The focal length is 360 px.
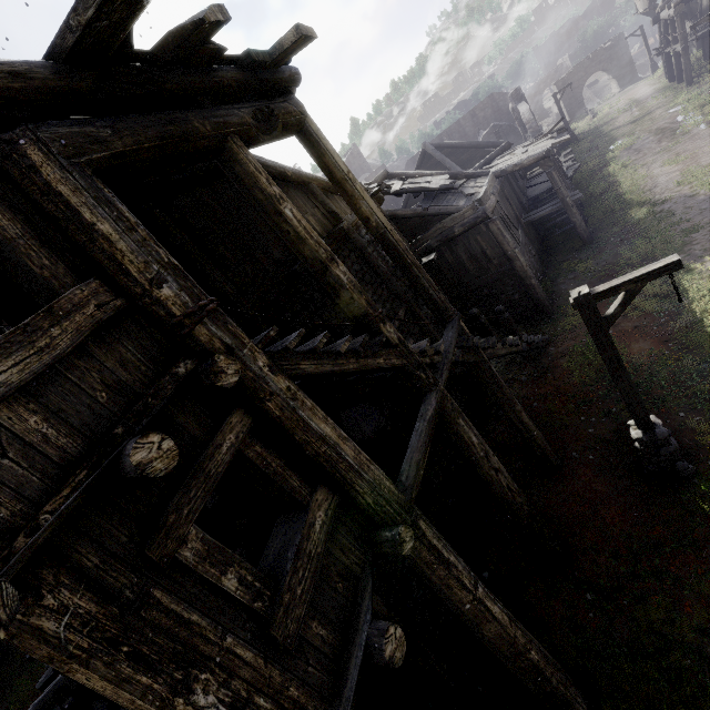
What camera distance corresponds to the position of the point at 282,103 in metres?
5.60

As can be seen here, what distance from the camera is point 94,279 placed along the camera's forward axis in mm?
2936

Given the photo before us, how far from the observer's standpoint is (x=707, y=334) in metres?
9.62

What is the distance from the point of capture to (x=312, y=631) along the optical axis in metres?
3.20

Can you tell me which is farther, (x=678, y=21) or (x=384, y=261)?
(x=678, y=21)

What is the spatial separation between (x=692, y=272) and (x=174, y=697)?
53.2 feet

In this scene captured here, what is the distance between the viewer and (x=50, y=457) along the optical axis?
94.1 inches

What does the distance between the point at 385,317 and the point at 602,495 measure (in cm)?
691

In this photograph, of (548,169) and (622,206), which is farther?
(622,206)

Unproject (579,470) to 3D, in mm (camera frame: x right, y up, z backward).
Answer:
(5626, -2903, -8891)

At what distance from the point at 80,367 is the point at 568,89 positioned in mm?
61090

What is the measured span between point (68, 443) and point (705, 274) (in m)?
15.9

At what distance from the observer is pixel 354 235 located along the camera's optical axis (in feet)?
32.9

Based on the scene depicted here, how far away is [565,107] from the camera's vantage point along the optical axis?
45969 millimetres

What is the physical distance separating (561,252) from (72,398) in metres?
20.8

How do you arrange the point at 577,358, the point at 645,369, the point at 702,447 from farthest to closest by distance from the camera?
the point at 577,358 > the point at 645,369 > the point at 702,447

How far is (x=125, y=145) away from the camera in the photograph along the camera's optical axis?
3.31 metres

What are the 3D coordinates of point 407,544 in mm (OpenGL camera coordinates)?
(599, -2150, -4035)

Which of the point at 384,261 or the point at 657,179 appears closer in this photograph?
the point at 384,261

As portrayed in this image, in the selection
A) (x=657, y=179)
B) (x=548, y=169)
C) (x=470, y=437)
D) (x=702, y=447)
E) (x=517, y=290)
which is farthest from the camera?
(x=657, y=179)

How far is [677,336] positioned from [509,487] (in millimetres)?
7932

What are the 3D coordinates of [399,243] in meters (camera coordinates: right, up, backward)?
(0.89, 2.21, -7.04)

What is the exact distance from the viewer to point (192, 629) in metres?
2.60
